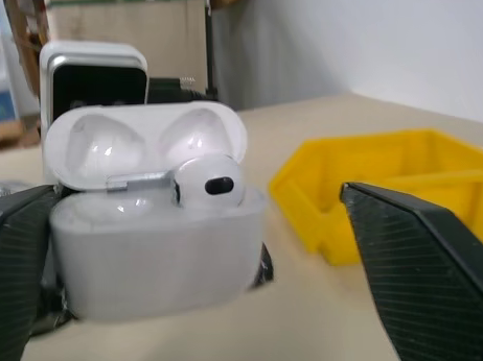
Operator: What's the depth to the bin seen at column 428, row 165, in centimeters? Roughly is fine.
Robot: Maybe 44 cm.
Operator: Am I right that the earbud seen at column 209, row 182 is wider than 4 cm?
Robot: no
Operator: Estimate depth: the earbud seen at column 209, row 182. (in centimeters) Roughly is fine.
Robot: Its depth is about 10 cm.
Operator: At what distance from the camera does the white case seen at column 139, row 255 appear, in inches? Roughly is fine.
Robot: Approximately 4 in.
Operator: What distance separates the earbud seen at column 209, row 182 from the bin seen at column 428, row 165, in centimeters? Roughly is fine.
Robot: My estimate is 43 cm.
